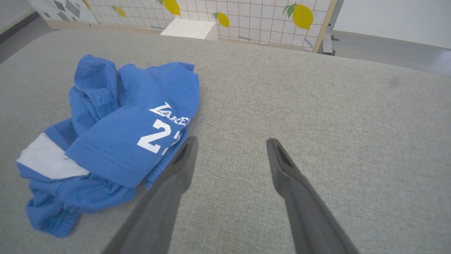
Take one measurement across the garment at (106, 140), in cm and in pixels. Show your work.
Real size ≈ 21.2 cm
Opposite edges: (48, 233), (153, 66)
Apparent size = sqrt((153 - 48)^2 + (233 - 66)^2) = 197 px
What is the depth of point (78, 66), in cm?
19.8
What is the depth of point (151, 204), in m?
0.06
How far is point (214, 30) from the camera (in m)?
0.81
